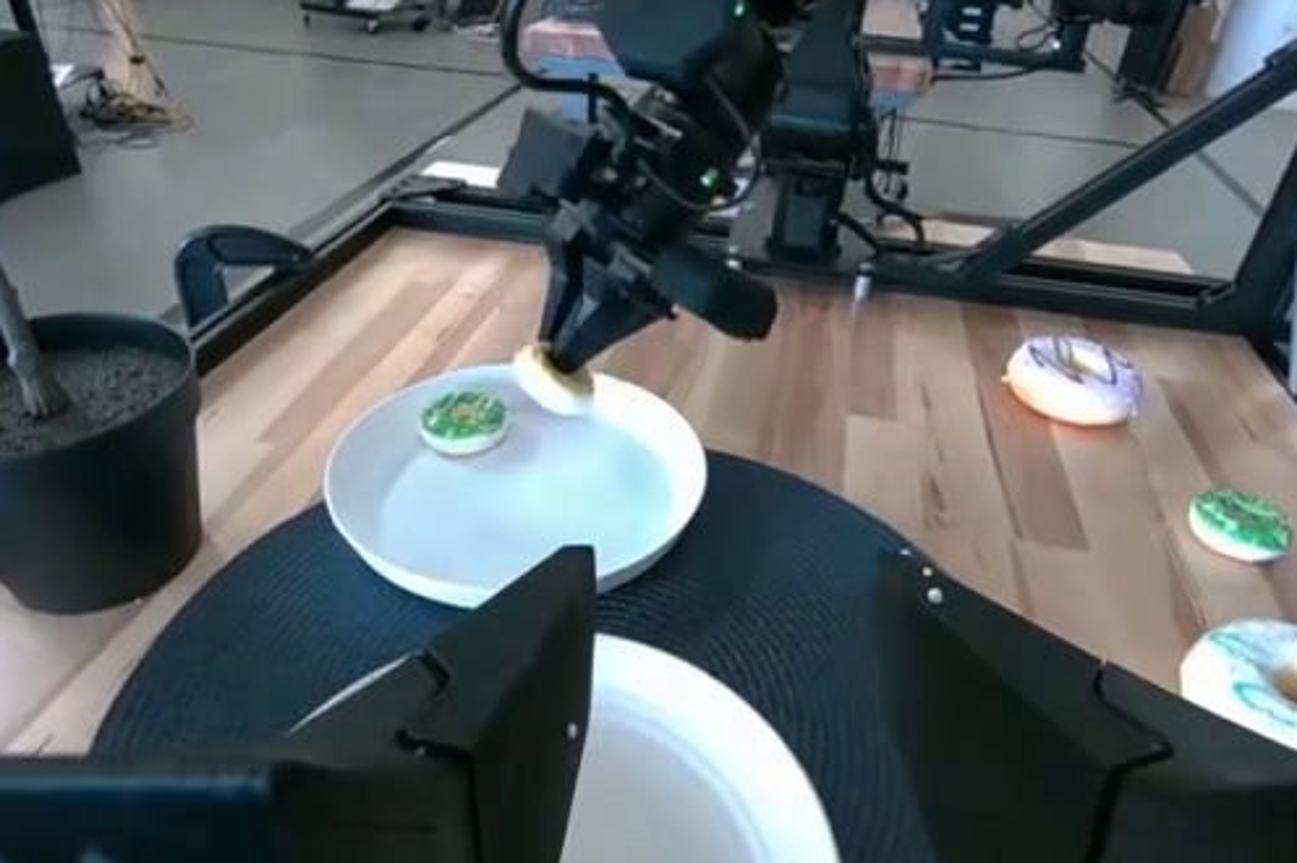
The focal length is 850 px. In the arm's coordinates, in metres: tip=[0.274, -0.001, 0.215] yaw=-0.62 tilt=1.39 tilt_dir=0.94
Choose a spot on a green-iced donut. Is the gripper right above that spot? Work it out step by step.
Green-iced donut: at (466, 417)
Spot straight below the gripper: below the image
Error right in the image ≈ -0.117 m
Error up in the image ≈ 0.341 m
Image right, in the arm's axes = (cos(yaw), sin(yaw)) = (cos(-0.62), sin(-0.62)) = (0.814, -0.581)
Image up, in the arm's axes = (-sin(yaw), cos(yaw)) = (0.581, 0.814)
Move = error right × image right + error up × image up = -0.117 × (0.814, -0.581) + 0.341 × (0.581, 0.814) = (0.103, 0.346) m
Goal = tip + move = (0.274, -0.001) + (0.103, 0.346) = (0.377, 0.345) m
Length of the move = √(0.103² + 0.346²) = 0.361 m
Lined up (within 0.02 m)? 0.361 ≥ 0.02, so no
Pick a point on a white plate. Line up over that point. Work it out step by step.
White plate: at (589, 479)
Spot straight below the gripper: below the image
Error right in the image ≈ -0.044 m
Error up in the image ≈ 0.308 m
Image right, in the arm's axes = (cos(yaw), sin(yaw)) = (cos(-0.62), sin(-0.62)) = (0.814, -0.581)
Image up, in the arm's axes = (-sin(yaw), cos(yaw)) = (0.581, 0.814)
Move = error right × image right + error up × image up = -0.044 × (0.814, -0.581) + 0.308 × (0.581, 0.814) = (0.143, 0.276) m
Goal = tip + move = (0.274, -0.001) + (0.143, 0.276) = (0.417, 0.275) m
Length of the move = √(0.143² + 0.276²) = 0.311 m
Lined up before the move (within 0.02 m)? 0.311 ≥ 0.02, so no
